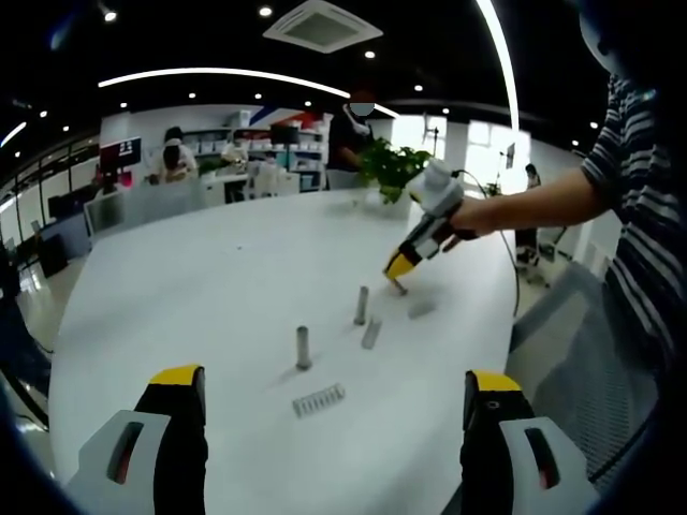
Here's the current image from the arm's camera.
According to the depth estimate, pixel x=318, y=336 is 28.9 centimetres from the camera.
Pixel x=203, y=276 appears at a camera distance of 40.2 centimetres.
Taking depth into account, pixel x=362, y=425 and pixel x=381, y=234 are 58.4 centimetres apart.
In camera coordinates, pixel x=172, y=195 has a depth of 85.8 centimetres.
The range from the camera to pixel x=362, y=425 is 17.8 centimetres.
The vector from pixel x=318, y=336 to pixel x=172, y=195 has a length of 107.1 centimetres.
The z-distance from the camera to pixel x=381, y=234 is 69.4 centimetres.
